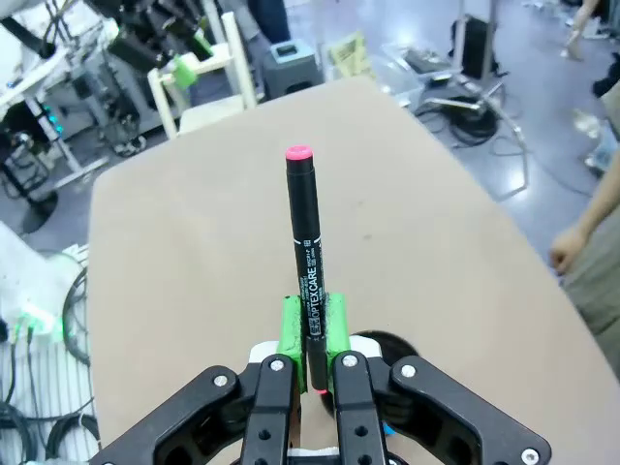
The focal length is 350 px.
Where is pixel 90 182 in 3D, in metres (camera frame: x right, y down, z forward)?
(-1.420, -0.385, 1.949)

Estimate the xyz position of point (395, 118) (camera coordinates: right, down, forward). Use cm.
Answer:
(14.6, -21.1, 56.6)

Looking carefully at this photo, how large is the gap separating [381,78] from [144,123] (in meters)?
1.503

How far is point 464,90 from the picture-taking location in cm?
190.4

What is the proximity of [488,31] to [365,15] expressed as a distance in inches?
75.79

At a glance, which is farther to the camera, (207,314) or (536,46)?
(536,46)

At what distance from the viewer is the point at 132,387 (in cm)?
36.0

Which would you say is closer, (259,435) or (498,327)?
(259,435)

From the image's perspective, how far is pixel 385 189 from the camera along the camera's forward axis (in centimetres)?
47.7

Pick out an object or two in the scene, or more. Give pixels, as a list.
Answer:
- dark pen (305,233)

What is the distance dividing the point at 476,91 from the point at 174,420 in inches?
88.80

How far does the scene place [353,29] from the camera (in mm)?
2673

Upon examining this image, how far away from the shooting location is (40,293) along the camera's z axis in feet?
1.744

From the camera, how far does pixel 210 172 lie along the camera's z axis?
21.70 inches

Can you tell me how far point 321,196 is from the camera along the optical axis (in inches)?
19.14

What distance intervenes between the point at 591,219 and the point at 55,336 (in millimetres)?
1025

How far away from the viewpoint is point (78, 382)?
50.3 cm

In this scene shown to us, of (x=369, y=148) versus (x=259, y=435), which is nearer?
(x=259, y=435)
